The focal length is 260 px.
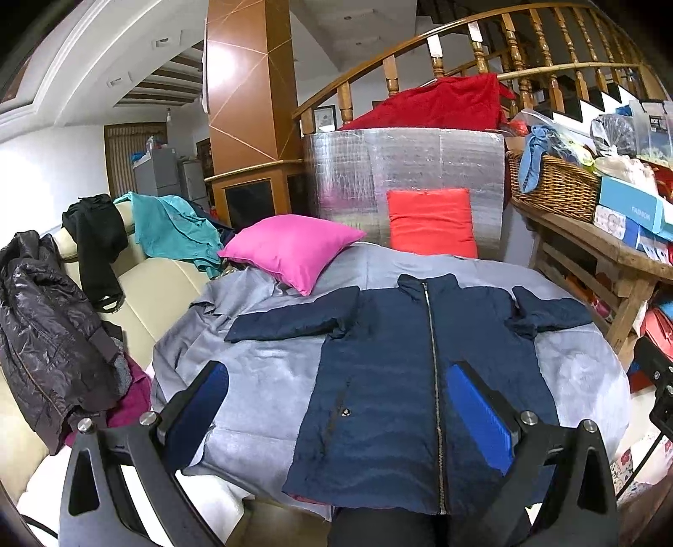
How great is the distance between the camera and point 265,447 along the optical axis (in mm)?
379

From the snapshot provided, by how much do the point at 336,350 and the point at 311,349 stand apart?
2.61 inches

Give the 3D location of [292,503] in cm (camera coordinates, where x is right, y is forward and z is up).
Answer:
(-8.2, 35.6, -40.2)

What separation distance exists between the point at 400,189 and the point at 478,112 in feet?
1.997

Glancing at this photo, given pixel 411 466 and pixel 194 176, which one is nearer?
pixel 411 466

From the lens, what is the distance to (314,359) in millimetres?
561

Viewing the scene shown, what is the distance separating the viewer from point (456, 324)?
1.932 ft

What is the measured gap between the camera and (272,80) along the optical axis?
2.980 feet

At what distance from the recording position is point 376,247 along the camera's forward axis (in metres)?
1.031

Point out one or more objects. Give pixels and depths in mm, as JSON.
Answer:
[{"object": "red cushion", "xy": [431, 221], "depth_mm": 1105}, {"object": "cream sofa", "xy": [147, 286], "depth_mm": 659}, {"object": "navy zip-up jacket", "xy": [399, 378], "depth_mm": 466}, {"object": "pink cushion", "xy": [290, 248], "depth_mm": 807}]

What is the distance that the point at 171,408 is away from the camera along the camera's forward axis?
7.0cm

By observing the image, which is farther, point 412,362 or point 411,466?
point 412,362

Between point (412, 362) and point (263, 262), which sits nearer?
point (412, 362)

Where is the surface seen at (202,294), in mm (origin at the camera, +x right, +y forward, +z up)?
(-437, 772, -17)

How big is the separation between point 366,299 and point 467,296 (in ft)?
0.969

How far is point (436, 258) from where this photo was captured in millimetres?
1011

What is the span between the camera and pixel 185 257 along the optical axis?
0.824 metres

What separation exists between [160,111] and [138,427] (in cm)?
580.8
